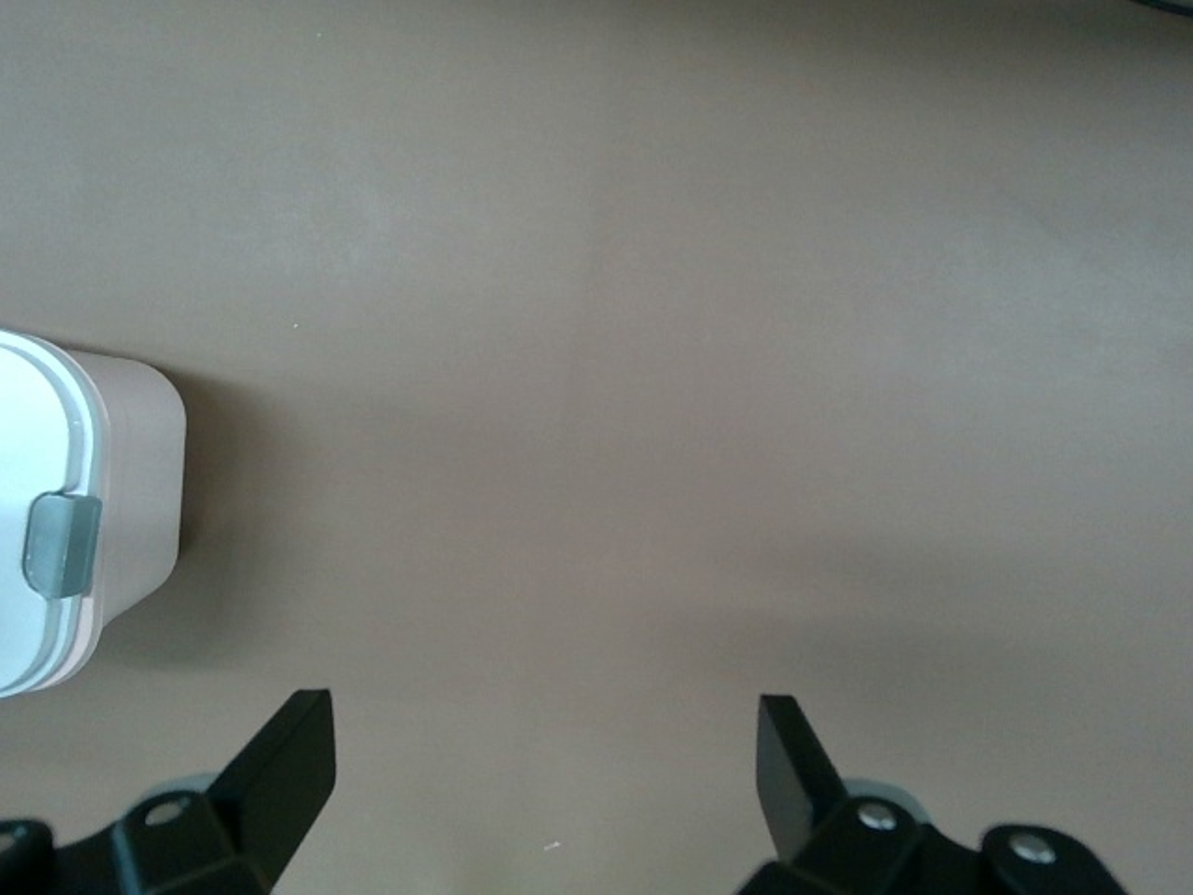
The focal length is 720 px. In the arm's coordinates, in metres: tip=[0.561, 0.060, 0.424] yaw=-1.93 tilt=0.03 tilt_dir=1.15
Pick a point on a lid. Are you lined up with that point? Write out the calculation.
Lid: pixel (51, 498)
Where the gripper would land: (598, 464)
Gap right in the image ≈ -0.330 m
Gap up in the image ≈ 0.003 m
Image right, in the arm's axes = (cos(yaw), sin(yaw)) = (cos(-1.93), sin(-1.93)) = (-0.352, -0.936)
Image up, in the arm's axes = (-sin(yaw), cos(yaw)) = (0.936, -0.352)
Move = gap right × image right + gap up × image up = -0.330 × (-0.352, -0.936) + 0.003 × (0.936, -0.352) = (0.119, 0.308) m
New position = tip + move = (0.561, 0.060) + (0.119, 0.308) = (0.680, 0.368) m
Length of the move = √(0.119² + 0.308²) = 0.330 m
Lined up (within 0.02 m)? 0.330 ≥ 0.02, so no
